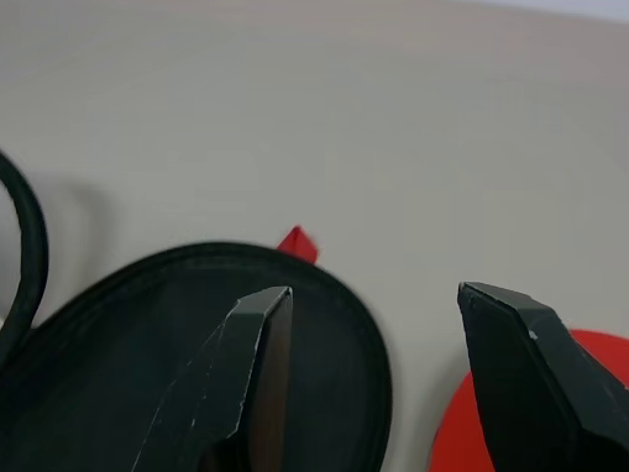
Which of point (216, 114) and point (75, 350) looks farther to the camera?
point (216, 114)

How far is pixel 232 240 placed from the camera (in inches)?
9.92

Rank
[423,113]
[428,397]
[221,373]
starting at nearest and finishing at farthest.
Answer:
[221,373] < [428,397] < [423,113]

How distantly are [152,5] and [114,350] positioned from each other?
0.424 metres

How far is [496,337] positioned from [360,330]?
0.132m

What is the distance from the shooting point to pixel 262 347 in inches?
2.82

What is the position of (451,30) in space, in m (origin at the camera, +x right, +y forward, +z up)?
(0.130, 0.462, 0.194)

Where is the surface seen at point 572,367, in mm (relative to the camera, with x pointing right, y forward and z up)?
(36, 66, -18)

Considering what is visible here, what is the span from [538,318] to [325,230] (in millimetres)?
183

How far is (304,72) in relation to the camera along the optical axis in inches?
15.48

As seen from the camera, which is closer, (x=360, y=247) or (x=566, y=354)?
(x=566, y=354)

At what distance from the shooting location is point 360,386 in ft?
0.631

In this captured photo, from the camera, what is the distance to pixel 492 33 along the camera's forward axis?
45.5cm

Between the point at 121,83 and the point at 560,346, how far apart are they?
39.2 centimetres

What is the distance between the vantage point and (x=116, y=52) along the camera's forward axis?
42.7 centimetres

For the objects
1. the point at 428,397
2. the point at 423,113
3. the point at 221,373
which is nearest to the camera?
the point at 221,373

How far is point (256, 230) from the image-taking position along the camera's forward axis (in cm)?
25.6

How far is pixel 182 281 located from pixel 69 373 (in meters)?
0.062

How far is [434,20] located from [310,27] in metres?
0.123

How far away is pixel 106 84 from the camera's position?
385mm

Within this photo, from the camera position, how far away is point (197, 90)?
0.374 m

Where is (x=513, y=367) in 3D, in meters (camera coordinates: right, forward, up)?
(0.031, 0.075, -0.021)

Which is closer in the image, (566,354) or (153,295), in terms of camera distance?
(566,354)
